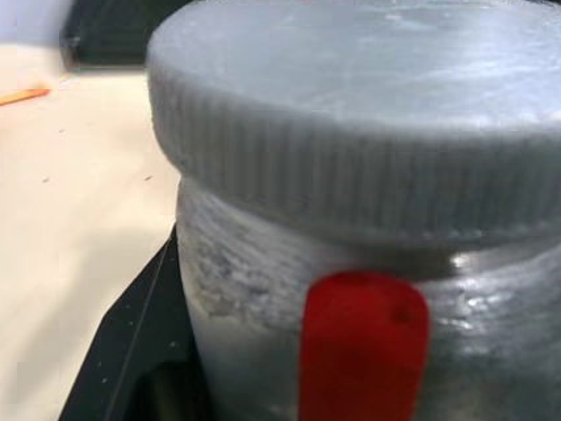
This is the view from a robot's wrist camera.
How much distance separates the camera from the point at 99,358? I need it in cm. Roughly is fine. It's 6 cm away.
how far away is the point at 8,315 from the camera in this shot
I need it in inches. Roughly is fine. That's 12 in.
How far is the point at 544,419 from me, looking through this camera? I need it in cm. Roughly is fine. About 6 cm from the camera.
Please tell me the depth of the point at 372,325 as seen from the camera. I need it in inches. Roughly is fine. About 2 in from the camera.
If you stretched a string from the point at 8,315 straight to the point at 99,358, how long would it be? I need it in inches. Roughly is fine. They're about 11 in apart.
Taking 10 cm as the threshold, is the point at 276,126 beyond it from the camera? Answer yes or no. no
